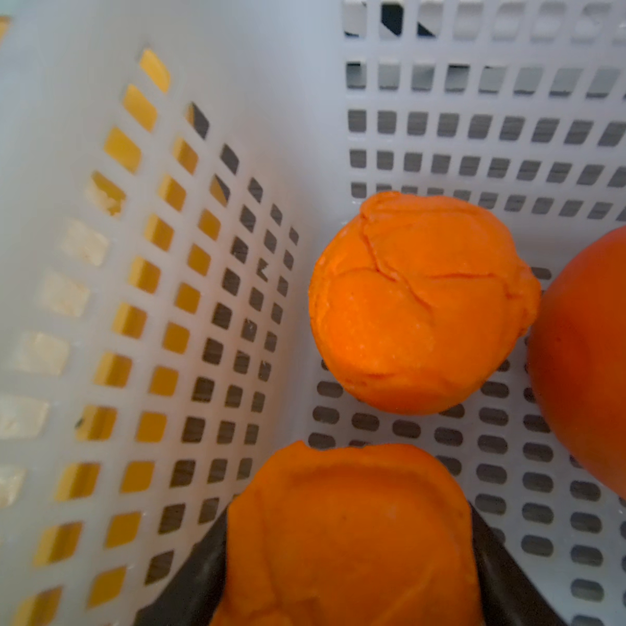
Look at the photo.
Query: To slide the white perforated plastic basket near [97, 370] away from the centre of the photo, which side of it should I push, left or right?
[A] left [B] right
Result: [B]
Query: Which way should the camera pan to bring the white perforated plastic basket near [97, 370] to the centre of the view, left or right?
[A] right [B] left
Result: [B]
